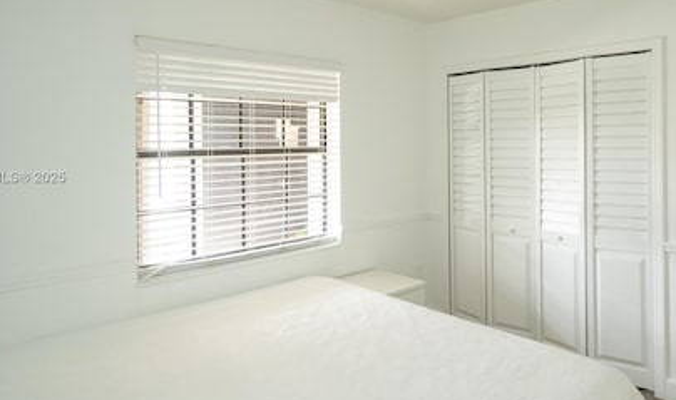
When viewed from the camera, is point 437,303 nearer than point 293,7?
No

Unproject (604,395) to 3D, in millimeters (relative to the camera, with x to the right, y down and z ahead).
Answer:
(881, 643, 1618)

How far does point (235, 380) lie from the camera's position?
1.88m

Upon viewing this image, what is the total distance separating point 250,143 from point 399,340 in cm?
144

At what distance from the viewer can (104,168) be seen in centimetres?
246

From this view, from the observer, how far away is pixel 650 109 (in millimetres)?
2686

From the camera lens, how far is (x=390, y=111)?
362 centimetres

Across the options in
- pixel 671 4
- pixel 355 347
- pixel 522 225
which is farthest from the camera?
pixel 522 225

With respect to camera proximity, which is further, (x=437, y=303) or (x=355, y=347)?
(x=437, y=303)

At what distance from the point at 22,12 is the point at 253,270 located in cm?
164

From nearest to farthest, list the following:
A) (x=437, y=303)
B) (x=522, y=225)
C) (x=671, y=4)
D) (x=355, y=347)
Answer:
1. (x=355, y=347)
2. (x=671, y=4)
3. (x=522, y=225)
4. (x=437, y=303)

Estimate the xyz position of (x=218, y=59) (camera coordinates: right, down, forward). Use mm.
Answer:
(-628, -754, 2754)

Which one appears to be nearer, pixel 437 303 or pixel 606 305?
pixel 606 305

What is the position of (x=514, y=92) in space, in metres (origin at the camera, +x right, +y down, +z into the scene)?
(1.21, -0.73, 3.32)

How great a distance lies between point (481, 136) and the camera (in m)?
3.55

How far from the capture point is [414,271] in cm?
390

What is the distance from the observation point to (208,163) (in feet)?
9.19

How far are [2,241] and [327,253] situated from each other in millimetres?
1705

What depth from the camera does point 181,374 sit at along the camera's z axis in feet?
6.39

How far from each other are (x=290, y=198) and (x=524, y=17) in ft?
6.38

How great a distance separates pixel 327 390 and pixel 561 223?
2067mm

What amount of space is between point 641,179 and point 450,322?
4.81ft

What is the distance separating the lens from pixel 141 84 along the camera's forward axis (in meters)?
2.55
